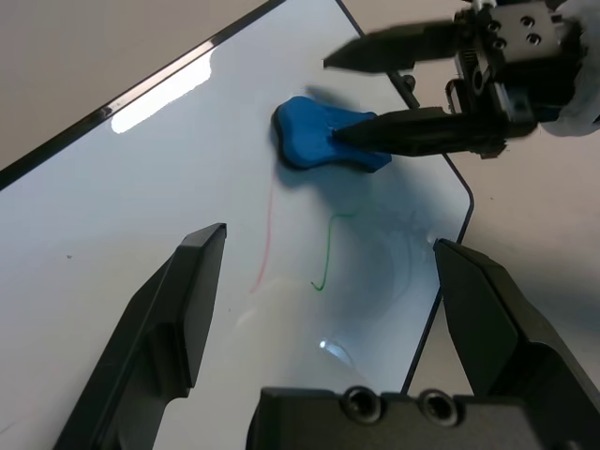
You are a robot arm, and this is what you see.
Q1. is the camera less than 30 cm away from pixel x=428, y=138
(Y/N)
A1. Y

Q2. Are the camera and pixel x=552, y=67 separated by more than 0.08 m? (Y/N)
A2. Y

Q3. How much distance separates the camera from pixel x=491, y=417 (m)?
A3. 0.059

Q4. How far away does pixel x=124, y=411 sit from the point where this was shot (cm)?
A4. 6.3

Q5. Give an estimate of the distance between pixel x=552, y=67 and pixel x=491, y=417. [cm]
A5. 17.1

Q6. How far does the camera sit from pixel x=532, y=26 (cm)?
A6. 17.0

